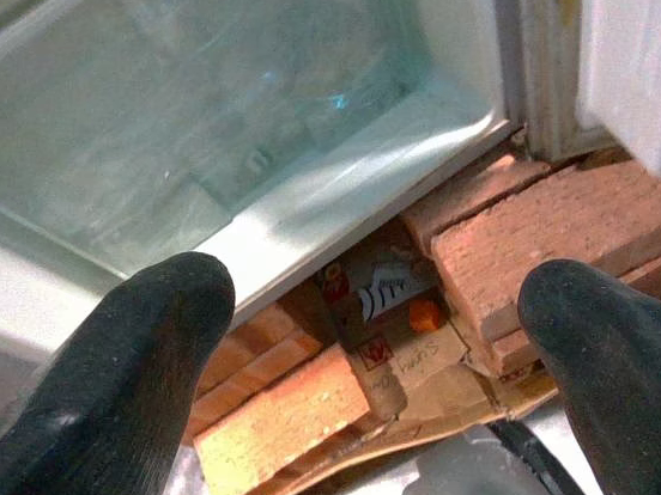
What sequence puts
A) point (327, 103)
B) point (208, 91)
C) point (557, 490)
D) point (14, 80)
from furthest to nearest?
point (327, 103) > point (208, 91) > point (14, 80) > point (557, 490)

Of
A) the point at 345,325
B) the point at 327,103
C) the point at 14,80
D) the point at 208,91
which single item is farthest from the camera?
the point at 345,325

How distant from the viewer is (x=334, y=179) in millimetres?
462

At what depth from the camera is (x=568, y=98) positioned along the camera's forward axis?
347 mm

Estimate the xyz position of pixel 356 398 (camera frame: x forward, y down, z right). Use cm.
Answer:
(53.5, 16.6, 2.8)

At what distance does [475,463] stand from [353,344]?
392mm

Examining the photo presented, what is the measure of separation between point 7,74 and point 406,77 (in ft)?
1.052

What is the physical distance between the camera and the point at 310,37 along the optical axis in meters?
0.403

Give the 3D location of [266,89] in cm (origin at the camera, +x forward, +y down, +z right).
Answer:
(41.6, -13.4, -5.4)

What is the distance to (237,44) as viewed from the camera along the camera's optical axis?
0.379 m

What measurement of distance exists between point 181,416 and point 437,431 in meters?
0.458

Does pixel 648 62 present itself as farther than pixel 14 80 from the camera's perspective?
No

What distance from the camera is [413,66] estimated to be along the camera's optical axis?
0.464 metres

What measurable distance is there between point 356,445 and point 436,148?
32.7 centimetres

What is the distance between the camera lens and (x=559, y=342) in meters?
0.084

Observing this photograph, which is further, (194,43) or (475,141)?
(475,141)

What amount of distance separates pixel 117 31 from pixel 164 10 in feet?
0.113

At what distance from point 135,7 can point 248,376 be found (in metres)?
0.373

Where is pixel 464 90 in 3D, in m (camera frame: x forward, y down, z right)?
(0.436, -0.141, 0.120)

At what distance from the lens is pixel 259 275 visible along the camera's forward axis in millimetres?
442

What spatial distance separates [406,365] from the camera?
0.598 m

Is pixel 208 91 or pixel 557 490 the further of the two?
pixel 208 91

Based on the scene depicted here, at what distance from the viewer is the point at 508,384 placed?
1.687 ft
